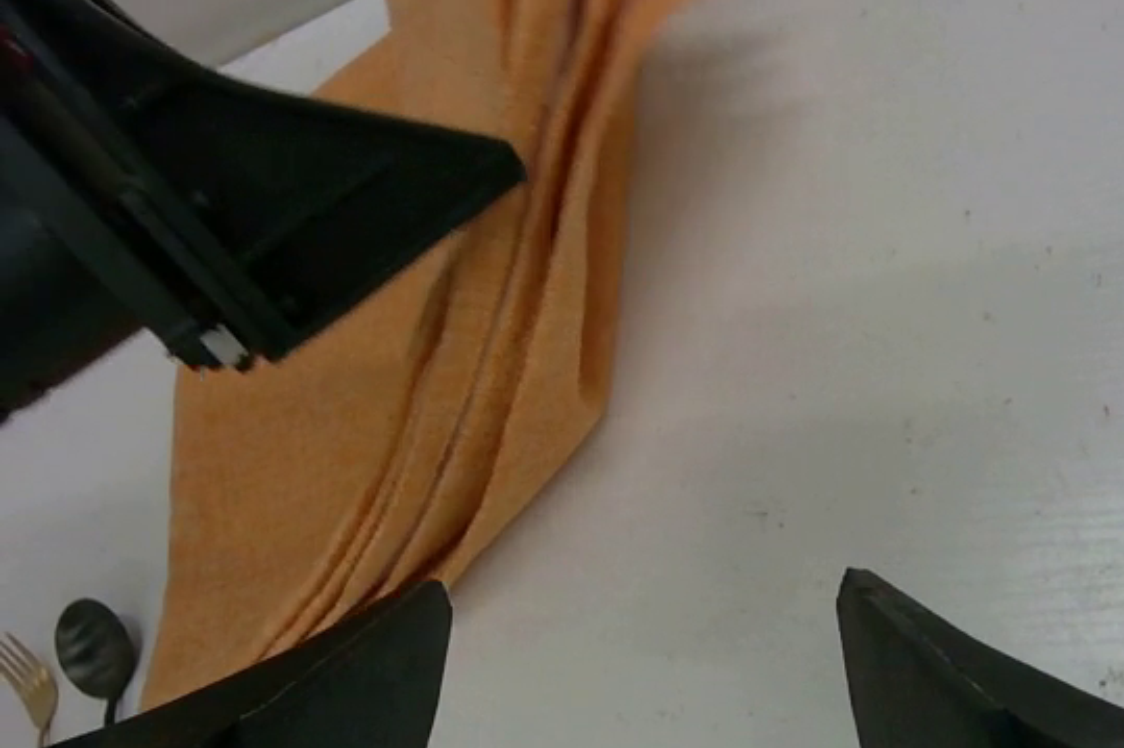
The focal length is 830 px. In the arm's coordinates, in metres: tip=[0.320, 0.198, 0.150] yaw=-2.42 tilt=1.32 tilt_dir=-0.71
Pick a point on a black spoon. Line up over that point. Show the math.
Black spoon: pixel (94, 649)
Spot straight below the gripper: (849, 693)
Gap right in the picture ≈ -0.377 m
Gap up in the picture ≈ 0.050 m
Picture right, in the arm's axes = (cos(yaw), sin(yaw)) = (cos(-2.42), sin(-2.42)) = (-0.751, -0.661)
Picture up, in the arm's axes = (-sin(yaw), cos(yaw)) = (0.661, -0.751)
Move = gap right × picture right + gap up × picture up = -0.377 × (-0.751, -0.661) + 0.050 × (0.661, -0.751) = (0.316, 0.212) m
Goal = tip + move = (0.320, 0.198) + (0.316, 0.212) = (0.636, 0.410) m
Distance to move = √(0.316² + 0.212²) = 0.381 m
Lined up before the move (within 0.02 m)? 0.381 ≥ 0.02, so no
